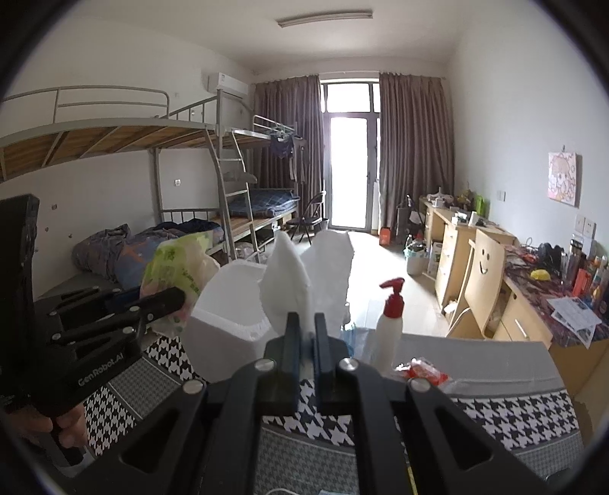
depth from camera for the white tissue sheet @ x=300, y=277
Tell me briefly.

About 0.14 metres.

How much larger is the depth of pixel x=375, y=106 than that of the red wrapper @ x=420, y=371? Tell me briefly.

Just about 2.75 metres.

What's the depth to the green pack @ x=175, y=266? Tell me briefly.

0.16 metres from the camera.

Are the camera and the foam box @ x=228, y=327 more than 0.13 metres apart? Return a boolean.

true

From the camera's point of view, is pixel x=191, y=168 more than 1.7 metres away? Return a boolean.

true

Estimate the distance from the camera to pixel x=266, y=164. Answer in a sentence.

I'd estimate 3.86 metres.

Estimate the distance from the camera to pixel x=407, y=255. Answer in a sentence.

The depth is 2.42 metres.

